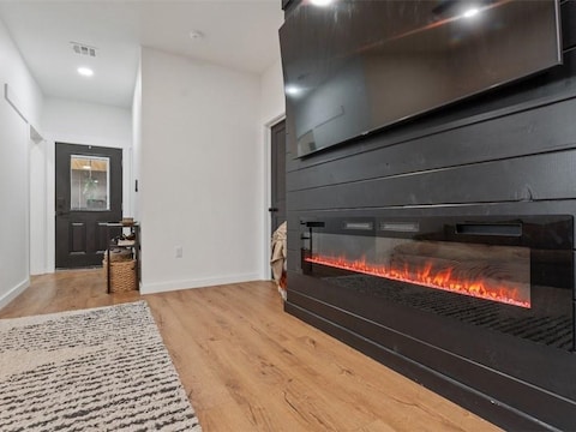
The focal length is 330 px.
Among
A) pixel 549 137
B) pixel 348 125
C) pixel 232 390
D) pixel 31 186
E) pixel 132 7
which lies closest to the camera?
pixel 549 137

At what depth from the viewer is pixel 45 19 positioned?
3.08 metres

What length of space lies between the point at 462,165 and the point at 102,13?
3251mm

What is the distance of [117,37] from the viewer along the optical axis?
3346mm

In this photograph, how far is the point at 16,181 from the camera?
3.47 meters

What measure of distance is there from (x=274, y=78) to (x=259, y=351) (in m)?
3.04

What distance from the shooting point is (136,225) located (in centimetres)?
396

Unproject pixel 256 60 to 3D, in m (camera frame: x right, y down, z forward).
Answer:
(-0.35, -1.76, 3.77)

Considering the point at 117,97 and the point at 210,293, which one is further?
the point at 117,97

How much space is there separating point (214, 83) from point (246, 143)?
76cm

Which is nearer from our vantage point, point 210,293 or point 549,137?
point 549,137

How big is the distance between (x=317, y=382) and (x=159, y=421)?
65 centimetres

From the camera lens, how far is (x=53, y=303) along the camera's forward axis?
3.15 meters

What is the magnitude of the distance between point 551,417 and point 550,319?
0.30 metres

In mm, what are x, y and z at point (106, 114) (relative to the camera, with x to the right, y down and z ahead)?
(-2862, -1607, 5415)

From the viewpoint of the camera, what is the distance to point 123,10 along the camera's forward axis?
290 cm

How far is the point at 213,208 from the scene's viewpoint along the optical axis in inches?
151

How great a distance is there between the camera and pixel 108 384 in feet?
4.91

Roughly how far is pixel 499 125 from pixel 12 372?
238 centimetres

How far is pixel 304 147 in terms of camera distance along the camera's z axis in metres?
2.28

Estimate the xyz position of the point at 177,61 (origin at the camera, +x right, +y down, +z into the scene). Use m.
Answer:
(-1.20, -1.68, 3.67)

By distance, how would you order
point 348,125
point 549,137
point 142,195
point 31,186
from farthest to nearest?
1. point 31,186
2. point 142,195
3. point 348,125
4. point 549,137

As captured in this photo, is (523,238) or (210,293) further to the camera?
(210,293)
